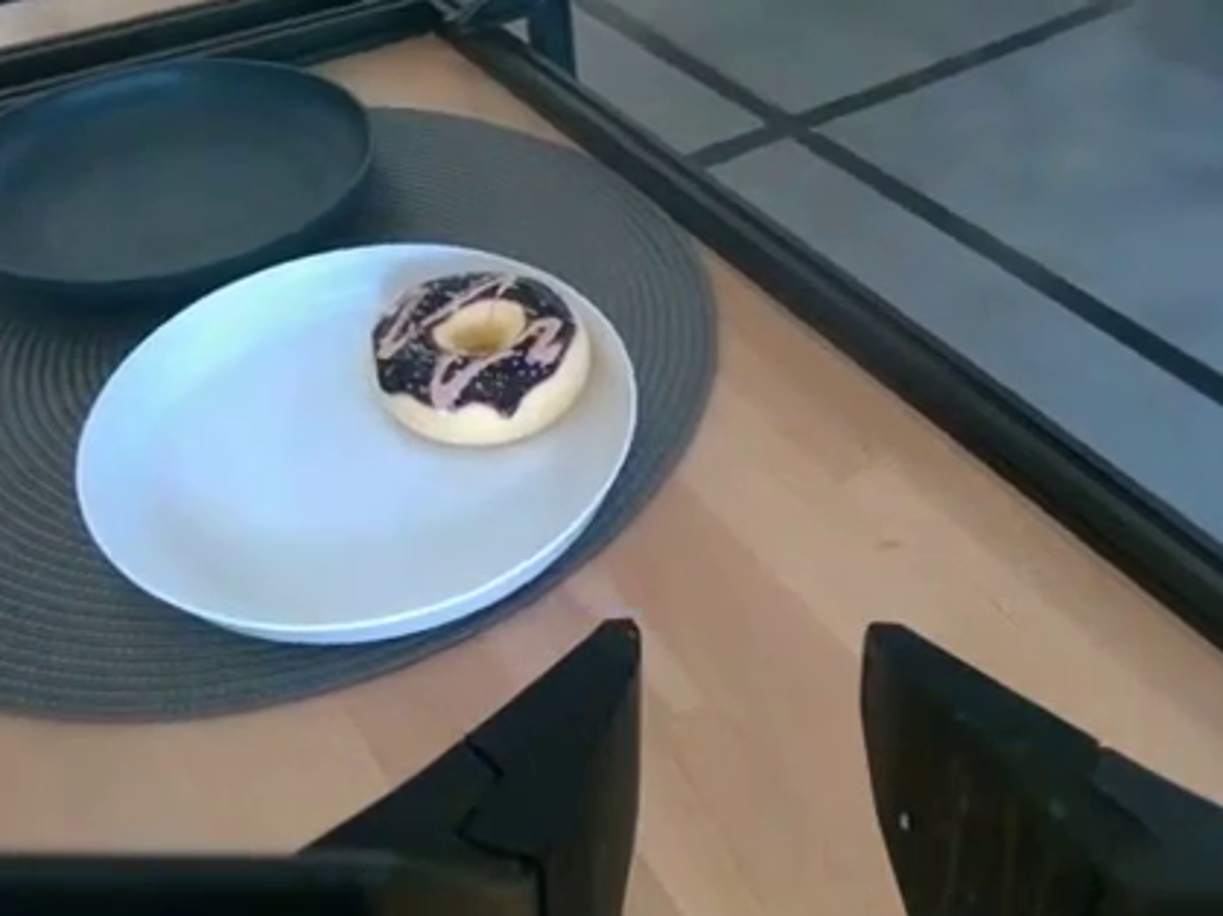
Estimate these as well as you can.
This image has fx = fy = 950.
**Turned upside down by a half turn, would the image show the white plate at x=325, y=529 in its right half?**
Yes

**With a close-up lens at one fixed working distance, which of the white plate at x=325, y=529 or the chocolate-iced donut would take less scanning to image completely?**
The chocolate-iced donut

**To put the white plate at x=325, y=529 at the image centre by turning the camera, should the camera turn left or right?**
Left

